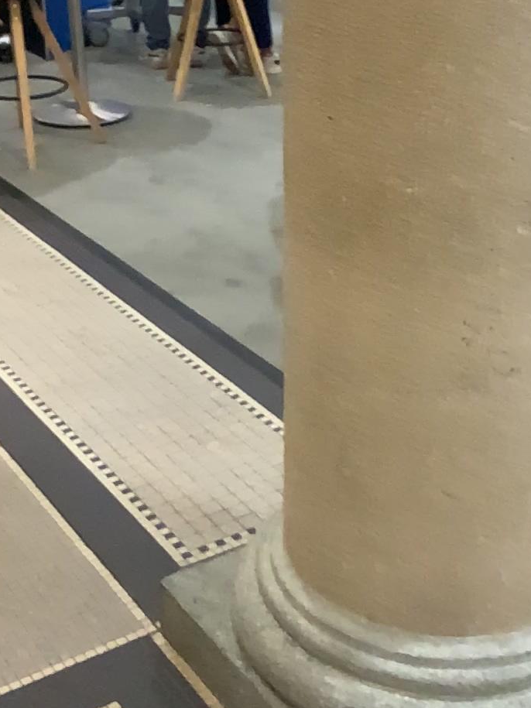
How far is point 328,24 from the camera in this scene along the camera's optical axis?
159cm

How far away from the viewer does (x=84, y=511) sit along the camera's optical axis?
8.92 feet

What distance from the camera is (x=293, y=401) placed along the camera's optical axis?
6.19 feet

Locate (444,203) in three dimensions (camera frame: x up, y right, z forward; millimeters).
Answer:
(195, 234, 1607)

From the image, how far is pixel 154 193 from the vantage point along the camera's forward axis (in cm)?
461

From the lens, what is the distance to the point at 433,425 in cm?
175

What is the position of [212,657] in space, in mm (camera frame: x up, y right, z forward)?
(-519, -90, 2209)

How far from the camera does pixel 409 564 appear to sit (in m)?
1.86

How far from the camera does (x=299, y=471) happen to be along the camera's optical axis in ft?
6.37

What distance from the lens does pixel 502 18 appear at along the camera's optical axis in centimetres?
149

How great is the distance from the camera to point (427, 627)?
6.26 ft
